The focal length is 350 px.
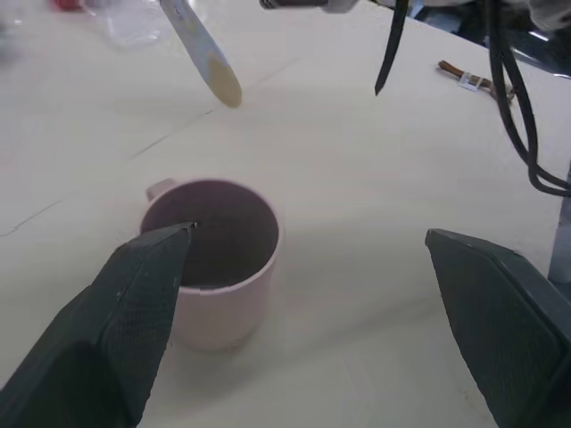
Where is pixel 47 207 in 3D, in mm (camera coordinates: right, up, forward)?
(-217, 7, 317)

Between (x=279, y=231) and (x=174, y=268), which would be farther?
(x=279, y=231)

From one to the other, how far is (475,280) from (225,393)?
20.8 cm

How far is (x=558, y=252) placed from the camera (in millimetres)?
353

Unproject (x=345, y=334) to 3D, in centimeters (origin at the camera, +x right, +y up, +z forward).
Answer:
(4.6, -9.2, 27.0)

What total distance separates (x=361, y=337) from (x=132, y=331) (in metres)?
0.234

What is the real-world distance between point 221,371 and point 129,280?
20.3cm

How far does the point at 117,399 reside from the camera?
0.062 metres

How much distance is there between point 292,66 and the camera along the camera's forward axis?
1.664 feet

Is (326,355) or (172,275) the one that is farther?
(326,355)

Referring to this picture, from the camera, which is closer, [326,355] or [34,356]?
[34,356]

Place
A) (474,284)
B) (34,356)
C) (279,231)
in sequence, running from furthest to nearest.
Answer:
(279,231) > (474,284) > (34,356)

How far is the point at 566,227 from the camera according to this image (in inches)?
14.66

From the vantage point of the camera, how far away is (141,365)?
6.8cm

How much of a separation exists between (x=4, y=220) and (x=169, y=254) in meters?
0.309

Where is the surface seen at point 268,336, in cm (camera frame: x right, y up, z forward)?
(-1.2, -9.1, 26.3)

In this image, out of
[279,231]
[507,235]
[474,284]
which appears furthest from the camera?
[507,235]

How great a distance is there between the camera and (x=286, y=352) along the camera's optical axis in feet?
0.844

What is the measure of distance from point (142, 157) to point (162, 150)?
2.3cm

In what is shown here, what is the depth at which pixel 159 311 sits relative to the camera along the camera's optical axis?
0.077 m

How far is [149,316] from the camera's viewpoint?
0.235ft

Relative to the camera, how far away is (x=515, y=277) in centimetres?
6.8
